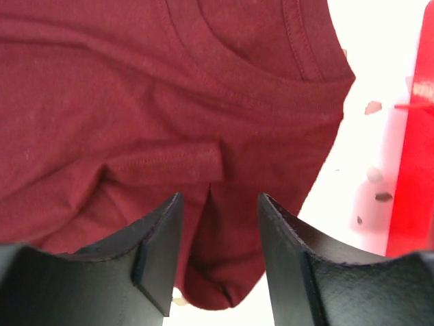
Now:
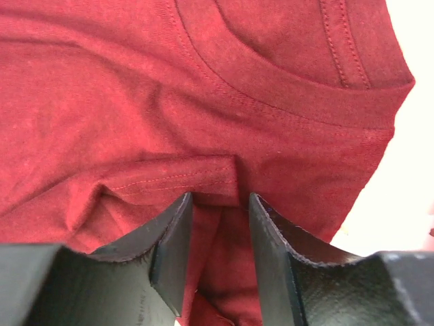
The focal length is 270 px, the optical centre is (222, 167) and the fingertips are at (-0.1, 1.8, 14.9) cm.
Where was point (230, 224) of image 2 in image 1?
[217, 200]
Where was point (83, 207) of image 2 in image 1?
[85, 188]
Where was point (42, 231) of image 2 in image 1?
[48, 210]
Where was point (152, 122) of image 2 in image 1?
[149, 113]
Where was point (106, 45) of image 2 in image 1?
[109, 47]
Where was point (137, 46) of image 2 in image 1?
[137, 48]
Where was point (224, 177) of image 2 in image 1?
[211, 157]
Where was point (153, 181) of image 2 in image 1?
[150, 163]
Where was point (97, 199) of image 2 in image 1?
[97, 183]
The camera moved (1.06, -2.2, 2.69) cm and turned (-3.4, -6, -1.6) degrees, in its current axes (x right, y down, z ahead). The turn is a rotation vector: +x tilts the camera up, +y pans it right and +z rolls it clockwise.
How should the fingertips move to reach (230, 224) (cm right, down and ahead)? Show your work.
Match in image 1: (217, 200)
Lens distortion: small
With the camera's turn undone = (217, 200) rotated by (3.4, 6, 1.6) degrees = (245, 184)
Parallax in y = 184 - 224 = -40 px
Pixels from centre = 184 - 167 = 17 px
Depth = (focal length * move down - pixels from centre * move ahead) / parallax = (270 * (-2.2) - 17 * 2.69) / (-40) = (-594 - 45.73) / (-40) = -639.73 / (-40) = 16.0 cm
Right of the camera = (x - centre x) * depth / focal length = (230 - 222) * 16.0 / 270 = 0.5 cm
Down from the camera = (y - centre y) * depth / focal length = (224 - 167) * 16.0 / 270 = 3.4 cm
Offset = (right, down, depth) - fingertips = (0.5, 3.4, 16.0) - (-0.1, 1.8, 14.9) = (0.6, 1.6, 1.1) cm
Between the fingers? no
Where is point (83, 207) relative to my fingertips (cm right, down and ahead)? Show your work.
Match in image 1: (85, 188)
Lens distortion: small
With the camera's turn undone = (85, 188) rotated by (3.4, 6, 1.6) degrees = (119, 168)
Parallax in y = 168 - 207 = -39 px
Pixels from centre = 168 - 167 = 1 px
Depth = (focal length * move down - pixels from centre * move ahead) / parallax = (270 * (-2.2) - 1 * 2.69) / (-39) = (-594 - 2.69) / (-39) = -596.69 / (-39) = 15.3 cm
Right of the camera = (x - centre x) * depth / focal length = (83 - 222) * 15.3 / 270 = -7.9 cm
Down from the camera = (y - centre y) * depth / focal length = (207 - 167) * 15.3 / 270 = 2.3 cm
Offset = (right, down, depth) - fingertips = (-7.9, 2.3, 15.3) - (-0.1, 1.8, 14.9) = (-7.8, 0.5, 0.4) cm
Between the fingers? no
